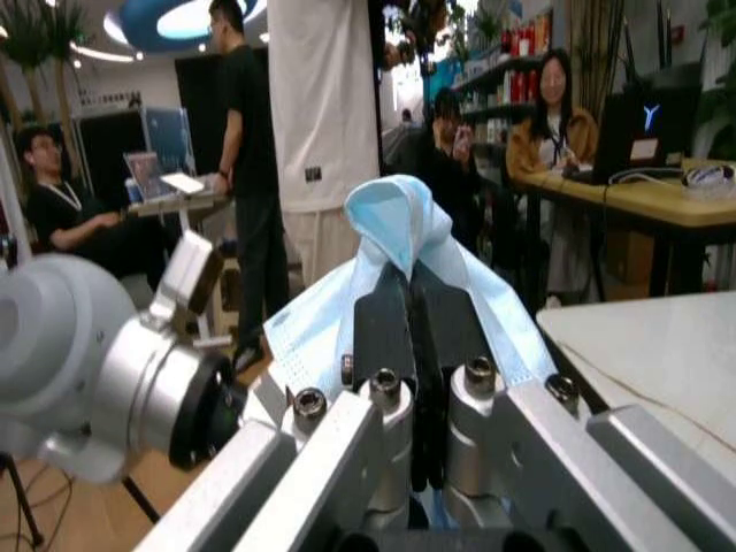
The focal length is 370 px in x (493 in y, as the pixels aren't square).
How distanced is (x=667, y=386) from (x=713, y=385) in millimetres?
38

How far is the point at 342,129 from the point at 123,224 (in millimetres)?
1890

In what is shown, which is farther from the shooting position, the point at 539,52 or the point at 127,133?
the point at 127,133

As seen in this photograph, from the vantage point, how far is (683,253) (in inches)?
39.81

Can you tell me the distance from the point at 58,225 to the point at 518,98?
2955 mm

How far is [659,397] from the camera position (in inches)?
13.95

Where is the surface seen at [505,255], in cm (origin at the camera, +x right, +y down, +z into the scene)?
(79.2, -8.5, 211.0)

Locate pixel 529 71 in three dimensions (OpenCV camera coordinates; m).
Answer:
(1.055, -0.981, 2.388)

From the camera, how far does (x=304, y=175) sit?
1065 millimetres

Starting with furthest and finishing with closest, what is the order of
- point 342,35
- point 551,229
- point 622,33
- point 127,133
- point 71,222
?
point 127,133, point 622,33, point 71,222, point 551,229, point 342,35

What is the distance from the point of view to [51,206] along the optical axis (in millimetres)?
2205

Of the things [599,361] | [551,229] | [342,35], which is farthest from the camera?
[551,229]

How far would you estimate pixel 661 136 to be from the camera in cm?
138.8

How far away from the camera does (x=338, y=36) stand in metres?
0.98

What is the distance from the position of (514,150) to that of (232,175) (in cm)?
158.6

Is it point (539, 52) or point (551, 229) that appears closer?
point (551, 229)

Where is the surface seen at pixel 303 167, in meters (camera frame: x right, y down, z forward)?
(-0.177, -0.231, 1.061)

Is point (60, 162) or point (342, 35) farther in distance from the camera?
point (60, 162)

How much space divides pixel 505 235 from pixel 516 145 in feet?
1.38

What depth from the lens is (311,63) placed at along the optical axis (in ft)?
3.27

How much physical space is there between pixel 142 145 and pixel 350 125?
3587mm

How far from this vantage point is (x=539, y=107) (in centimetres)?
217.7

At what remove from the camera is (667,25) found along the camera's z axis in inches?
101.58
